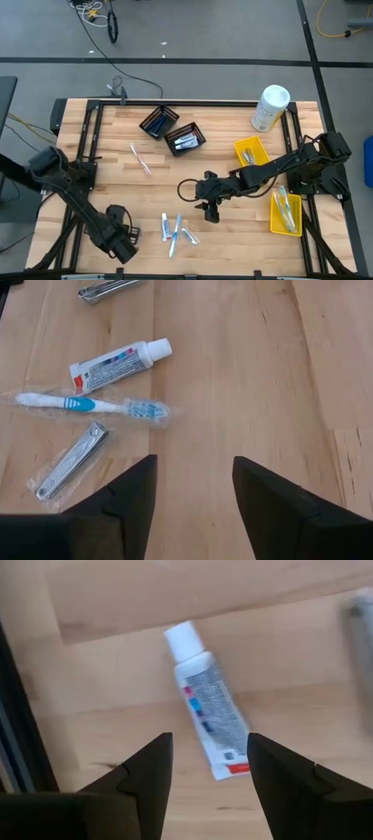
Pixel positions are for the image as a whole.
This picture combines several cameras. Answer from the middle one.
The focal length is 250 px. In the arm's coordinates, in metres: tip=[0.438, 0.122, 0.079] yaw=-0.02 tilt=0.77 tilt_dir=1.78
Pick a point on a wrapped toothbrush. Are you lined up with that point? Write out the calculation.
Wrapped toothbrush: pixel (89, 404)
Where the gripper would land if lowered straight down: (215, 489)
Error right in the image ~ -0.106 m
Error up in the image ~ 0.074 m
Image right, in the arm's axes = (cos(yaw), sin(yaw)) = (cos(-0.02), sin(-0.02)) = (1.000, -0.020)
Image up, in the arm's axes = (-sin(yaw), cos(yaw)) = (0.020, 1.000)
Move = error right * image right + error up * image up = -0.106 * (1.000, -0.020) + 0.074 * (0.020, 1.000) = (-0.105, 0.076) m
New position = tip + move = (0.438, 0.122) + (-0.105, 0.076) = (0.333, 0.198) m
Length of the move = sqrt((-0.105)**2 + 0.076**2) = 0.130 m
Lined up (within 0.02 m)? 0.130 >= 0.02, so no
